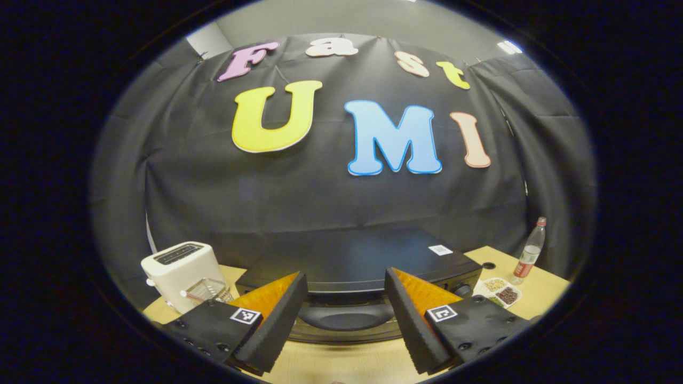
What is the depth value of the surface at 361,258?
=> approximately 25.4 centimetres
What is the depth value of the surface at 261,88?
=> approximately 49.2 centimetres
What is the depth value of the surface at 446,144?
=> approximately 54.8 centimetres
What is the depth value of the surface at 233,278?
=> approximately 43.1 centimetres
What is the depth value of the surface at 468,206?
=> approximately 54.1 centimetres
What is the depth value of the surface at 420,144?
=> approximately 54.0 centimetres
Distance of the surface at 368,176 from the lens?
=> approximately 52.7 centimetres
